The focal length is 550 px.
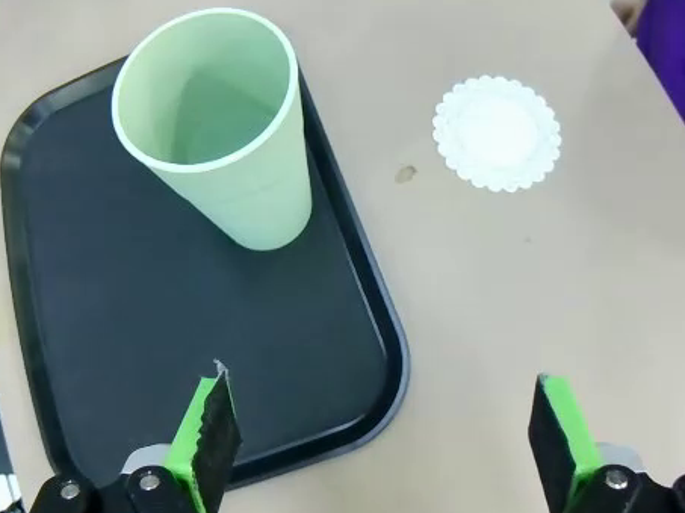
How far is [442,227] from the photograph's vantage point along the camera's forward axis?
1.221ft

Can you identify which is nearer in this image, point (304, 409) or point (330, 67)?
point (304, 409)

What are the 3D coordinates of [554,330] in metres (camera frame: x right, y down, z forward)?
(0.143, 0.051, 0.351)

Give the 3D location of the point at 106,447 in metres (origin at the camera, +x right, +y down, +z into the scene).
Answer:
(-0.167, 0.134, 0.348)

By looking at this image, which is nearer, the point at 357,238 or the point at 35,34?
the point at 357,238

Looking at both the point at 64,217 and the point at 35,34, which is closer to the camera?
the point at 64,217

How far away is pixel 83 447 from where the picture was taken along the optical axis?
0.35 metres

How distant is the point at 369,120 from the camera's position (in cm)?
39.4

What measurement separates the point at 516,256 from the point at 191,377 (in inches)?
9.29

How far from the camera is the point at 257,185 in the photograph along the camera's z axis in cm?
25.1

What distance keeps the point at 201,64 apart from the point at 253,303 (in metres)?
0.16

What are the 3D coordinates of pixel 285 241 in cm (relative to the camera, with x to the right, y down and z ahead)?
(-3.8, -1.0, 36.2)

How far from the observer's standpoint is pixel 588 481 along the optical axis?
0.09m

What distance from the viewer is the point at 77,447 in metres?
0.35

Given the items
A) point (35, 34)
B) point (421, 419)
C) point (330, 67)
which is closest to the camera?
point (421, 419)

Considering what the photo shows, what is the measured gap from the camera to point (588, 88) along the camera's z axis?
1.282ft

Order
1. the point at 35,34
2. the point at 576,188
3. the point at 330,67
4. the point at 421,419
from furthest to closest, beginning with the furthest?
the point at 35,34, the point at 330,67, the point at 576,188, the point at 421,419

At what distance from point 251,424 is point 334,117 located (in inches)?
8.84

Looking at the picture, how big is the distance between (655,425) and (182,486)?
0.35 meters

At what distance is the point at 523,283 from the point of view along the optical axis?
1.179 feet

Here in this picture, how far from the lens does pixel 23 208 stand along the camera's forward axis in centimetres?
39.3

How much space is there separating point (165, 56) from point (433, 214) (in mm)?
207

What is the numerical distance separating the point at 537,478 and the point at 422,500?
0.08 metres
